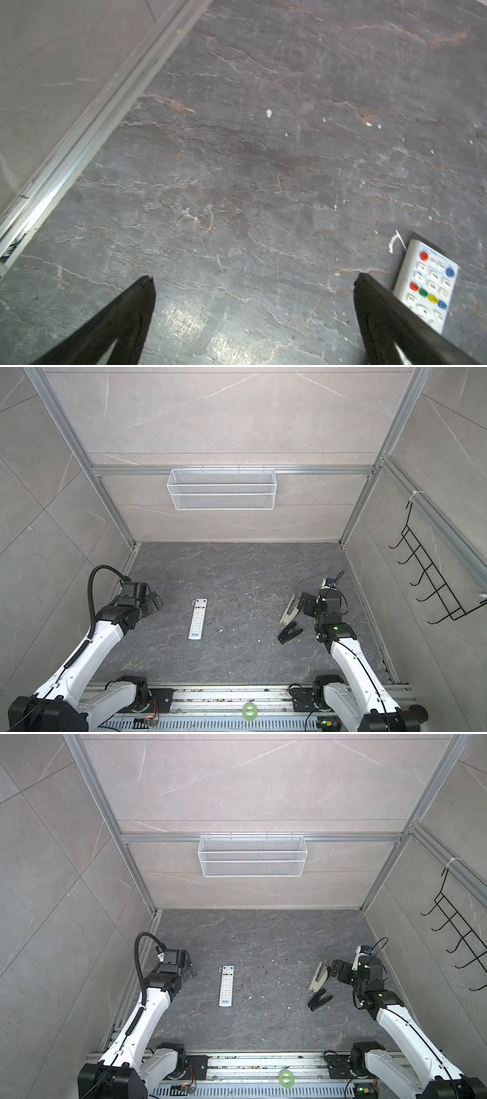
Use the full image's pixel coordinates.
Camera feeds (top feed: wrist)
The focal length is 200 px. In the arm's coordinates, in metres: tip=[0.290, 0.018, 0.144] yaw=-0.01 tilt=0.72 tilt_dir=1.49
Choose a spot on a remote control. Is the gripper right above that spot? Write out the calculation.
Remote control: at (428, 284)
Going straight down, the gripper lands at: (245, 255)
Gap right in the picture: about 0.189 m
Gap up in the picture: about -0.028 m
Picture right, in the arm's axes = (cos(yaw), sin(yaw)) = (cos(-0.01), sin(-0.01)) = (1.000, -0.010)
Picture up, in the arm's axes = (-sin(yaw), cos(yaw)) = (0.010, 1.000)
Move = gap right * picture right + gap up * picture up = 0.189 * (1.000, -0.010) + (-0.028) * (0.010, 1.000) = (0.189, -0.030) m
New position = tip + move = (0.290, 0.018) + (0.189, -0.030) = (0.479, -0.012) m
Length of the move = sqrt(0.189^2 + (-0.030)^2) = 0.191 m
Lined up (within 0.02 m)? 0.191 >= 0.02, so no
